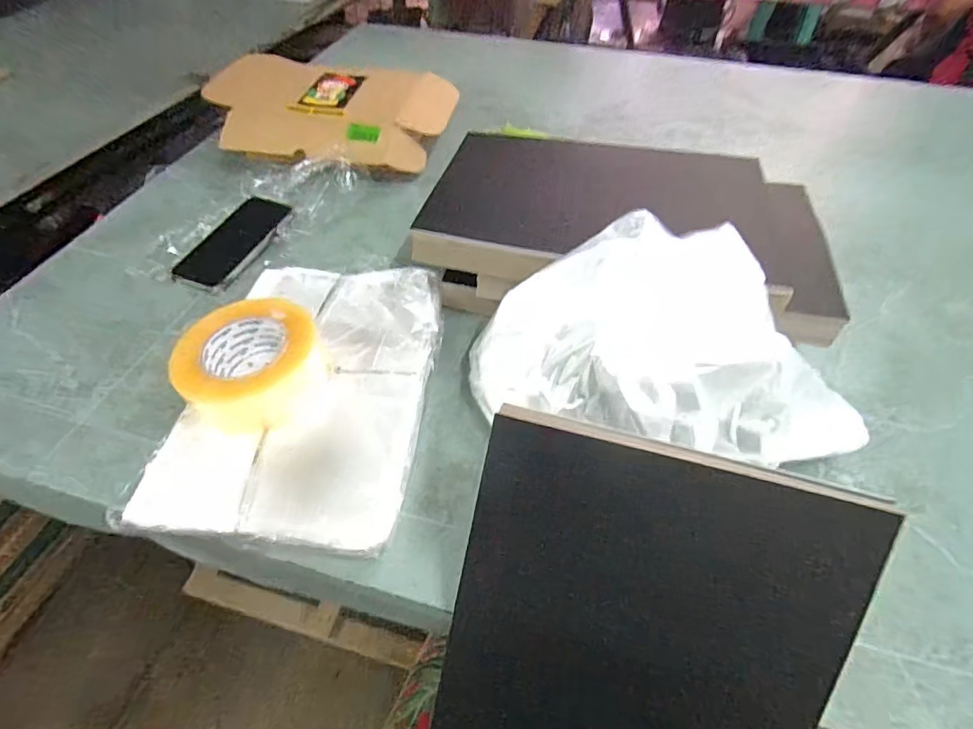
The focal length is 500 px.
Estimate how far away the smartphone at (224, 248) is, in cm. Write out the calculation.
Opposite edges: (193, 284), (281, 203)
Physical size across the view ≈ 15.7 cm
Size in pixels = sqrt((281 - 193)^2 + (284 - 203)^2) = 120 px
Depth = focal length * physical size / size in pixels = 500 * 15.7 / 120 = 65.4 cm
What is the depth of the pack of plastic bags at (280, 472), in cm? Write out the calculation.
Opposite edges: (120, 522), (435, 275)
Physical size across the view ≈ 40.5 cm
Size in pixels = sqrt((435 - 120)^2 + (522 - 275)^2) = 400 px
Depth = focal length * physical size / size in pixels = 500 * 40.5 / 400 = 50.6 cm
